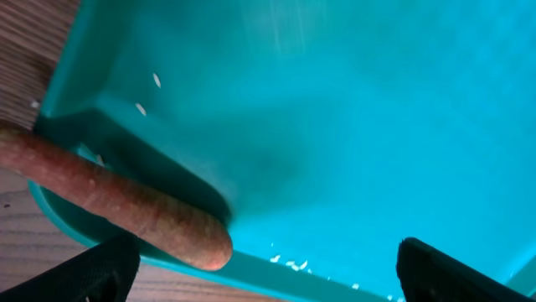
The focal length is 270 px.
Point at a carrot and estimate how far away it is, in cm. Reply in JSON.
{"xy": [173, 226], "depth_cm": 12.8}
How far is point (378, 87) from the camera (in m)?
0.152
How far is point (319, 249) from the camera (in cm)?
19.2
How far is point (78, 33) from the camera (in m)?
0.100
